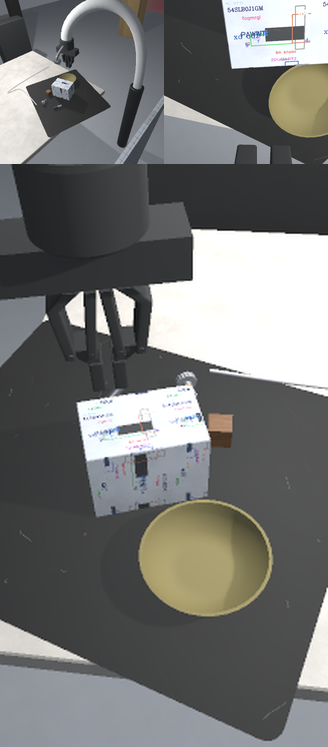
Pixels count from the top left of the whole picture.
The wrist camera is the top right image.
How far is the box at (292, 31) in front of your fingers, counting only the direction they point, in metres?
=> 0.10 m forward.
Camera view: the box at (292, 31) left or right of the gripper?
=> right
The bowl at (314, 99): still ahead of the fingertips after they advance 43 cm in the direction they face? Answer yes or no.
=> no
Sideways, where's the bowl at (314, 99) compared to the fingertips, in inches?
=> Maybe 3 in right.
